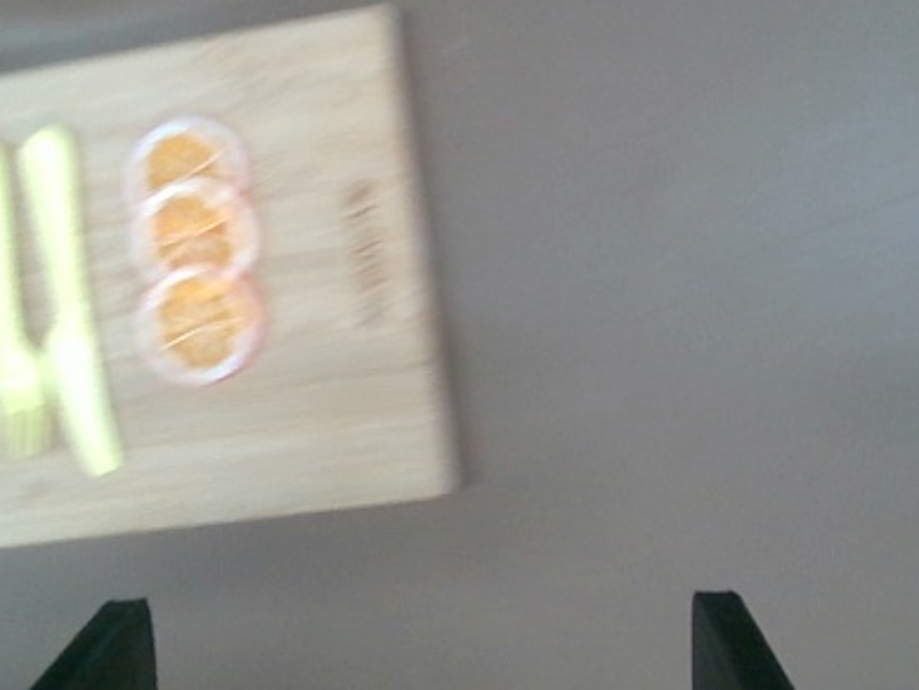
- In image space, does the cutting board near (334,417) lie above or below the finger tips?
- The cutting board near (334,417) appears above the finger tips in the 2D image.
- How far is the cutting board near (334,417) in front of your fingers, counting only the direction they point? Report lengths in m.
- Still 0.279 m.
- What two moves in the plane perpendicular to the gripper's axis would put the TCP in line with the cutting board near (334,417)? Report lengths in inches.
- It's 2.4 in left and 1.6 in down.
